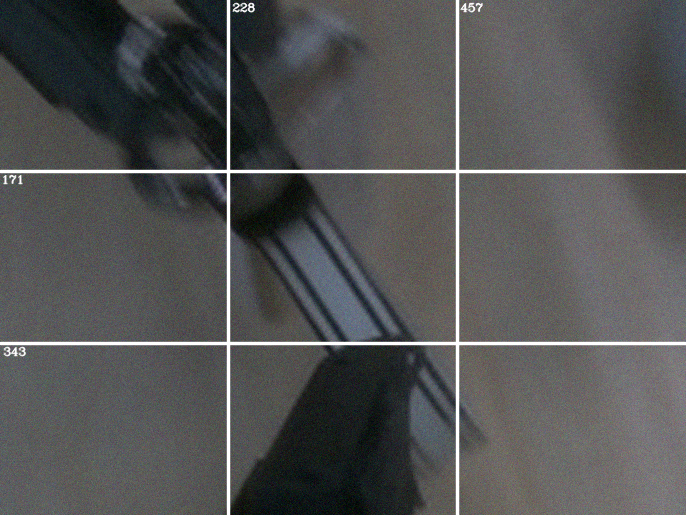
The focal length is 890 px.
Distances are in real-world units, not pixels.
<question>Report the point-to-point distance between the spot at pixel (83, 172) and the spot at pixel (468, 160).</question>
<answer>12.2 cm</answer>
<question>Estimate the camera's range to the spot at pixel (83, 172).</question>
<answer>29.9 cm</answer>
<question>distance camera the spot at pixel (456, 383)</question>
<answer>25.2 cm</answer>
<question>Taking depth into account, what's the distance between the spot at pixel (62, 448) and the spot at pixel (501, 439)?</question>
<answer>12.9 cm</answer>
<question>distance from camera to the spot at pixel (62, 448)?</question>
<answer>27.2 cm</answer>
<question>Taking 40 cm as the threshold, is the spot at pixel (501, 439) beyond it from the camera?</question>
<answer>no</answer>
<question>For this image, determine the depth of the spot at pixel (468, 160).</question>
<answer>27.3 cm</answer>
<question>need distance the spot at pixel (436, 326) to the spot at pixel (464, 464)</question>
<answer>4.1 cm</answer>
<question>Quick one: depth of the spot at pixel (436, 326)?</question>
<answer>25.8 cm</answer>
